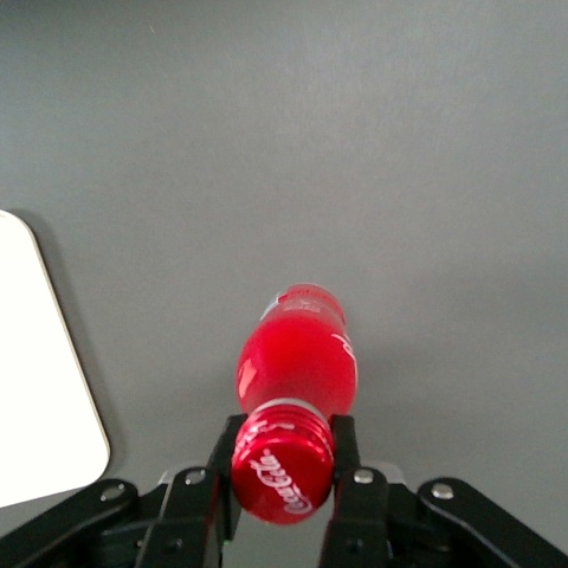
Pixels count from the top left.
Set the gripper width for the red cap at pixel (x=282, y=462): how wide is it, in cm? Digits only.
2.6
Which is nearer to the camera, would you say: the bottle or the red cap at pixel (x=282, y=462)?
red cap
